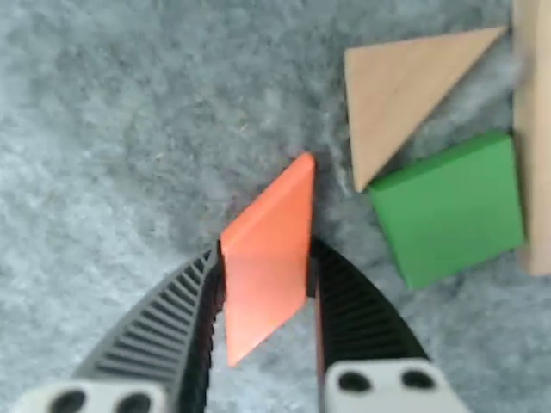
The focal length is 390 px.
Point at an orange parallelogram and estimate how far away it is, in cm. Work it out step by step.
Location: (269, 249)
Edge pixels: (222, 256), (307, 262)
Size in the image = sqrt((307 - 222)**2 + (262 - 256)**2) = 85 px
Physical size ~ 2.4 cm
Depth = focal length * physical size / size in the image = 390 * 2.4 / 85 = 11.0 cm
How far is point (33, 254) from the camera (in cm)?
11.2
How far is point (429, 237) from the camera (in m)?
0.11
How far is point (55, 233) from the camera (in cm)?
11.0
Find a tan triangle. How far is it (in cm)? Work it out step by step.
Location: (398, 82)
Edge pixels: (362, 46), (432, 109)
Size in the image = sqrt((432 - 362)**2 + (109 - 46)**2) = 94 px
Physical size ~ 2.3 cm
Depth = focal length * physical size / size in the image = 390 * 2.3 / 94 = 9.5 cm
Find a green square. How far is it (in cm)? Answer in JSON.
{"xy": [449, 206], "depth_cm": 10.4}
